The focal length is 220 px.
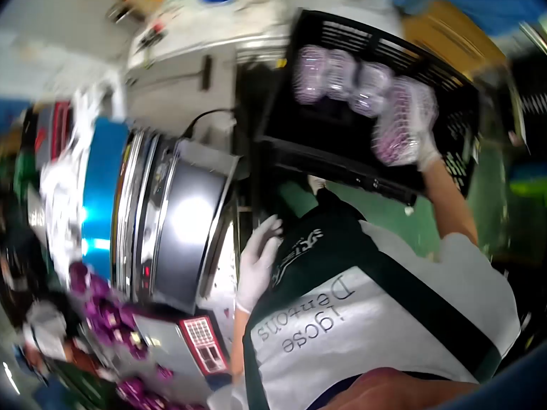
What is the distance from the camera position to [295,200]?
4.154 ft

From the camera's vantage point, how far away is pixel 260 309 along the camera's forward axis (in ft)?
0.97

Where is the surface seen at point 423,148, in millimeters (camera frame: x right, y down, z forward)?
(305, -115, 355)

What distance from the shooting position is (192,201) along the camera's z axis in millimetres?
495

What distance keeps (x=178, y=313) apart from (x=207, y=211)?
529 millimetres

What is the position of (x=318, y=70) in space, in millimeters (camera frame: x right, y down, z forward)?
(131, -391, 539)

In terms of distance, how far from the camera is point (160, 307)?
0.70 metres

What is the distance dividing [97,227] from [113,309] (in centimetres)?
54.8

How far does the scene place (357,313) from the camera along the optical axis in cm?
19.5

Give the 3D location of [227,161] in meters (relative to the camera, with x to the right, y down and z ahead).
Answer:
(-0.103, -0.097, 0.472)

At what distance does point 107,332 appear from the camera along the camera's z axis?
65.6 cm

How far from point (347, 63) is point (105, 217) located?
2.649ft

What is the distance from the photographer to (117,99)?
52.2 centimetres

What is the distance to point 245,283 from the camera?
0.36m

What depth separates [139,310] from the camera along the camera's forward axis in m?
0.69

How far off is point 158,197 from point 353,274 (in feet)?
1.55
